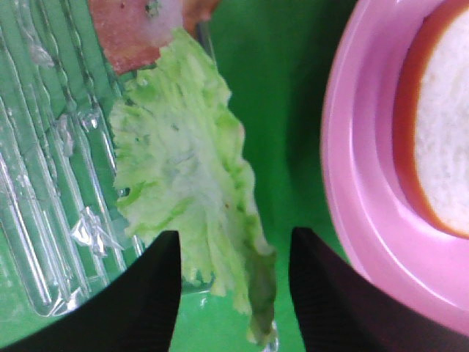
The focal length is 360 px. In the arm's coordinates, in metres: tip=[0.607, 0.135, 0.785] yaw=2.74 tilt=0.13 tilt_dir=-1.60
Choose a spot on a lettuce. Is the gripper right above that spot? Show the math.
Lettuce: at (186, 175)
Where the gripper would land: (236, 201)
Gap right in the picture ≈ -0.022 m
Gap up in the picture ≈ 0.014 m
Picture right, in the arm's axes = (cos(yaw), sin(yaw)) = (cos(2.74), sin(2.74)) = (-0.920, 0.391)
Picture up, in the arm's axes = (-sin(yaw), cos(yaw)) = (-0.391, -0.920)
Move = gap right × picture right + gap up × picture up = -0.022 × (-0.920, 0.391) + 0.014 × (-0.391, -0.920) = (0.015, -0.021) m
Target = tip + move = (0.607, 0.135) + (0.015, -0.021) = (0.622, 0.114) m
Distance to move = √(0.015² + (-0.021)²) = 0.026 m
Lined up (within 0.02 m)? 0.026 ≥ 0.02, so no
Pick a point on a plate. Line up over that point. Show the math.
Plate: at (412, 260)
Where the gripper would land: (236, 201)
Gap right in the picture ≈ 0.078 m
Gap up in the picture ≈ -0.020 m
Picture right, in the arm's axes = (cos(yaw), sin(yaw)) = (cos(2.74), sin(2.74)) = (-0.920, 0.391)
Picture up, in the arm's axes = (-sin(yaw), cos(yaw)) = (-0.391, -0.920)
Move = gap right × picture right + gap up × picture up = 0.078 × (-0.920, 0.391) + (-0.020) × (-0.391, -0.920) = (-0.064, 0.049) m
Target = tip + move = (0.607, 0.135) + (-0.064, 0.049) = (0.543, 0.184) m
Distance to move = √((-0.064)² + 0.049²) = 0.081 m
Lined up already (within 0.02 m)? 0.081 ≥ 0.02, so no
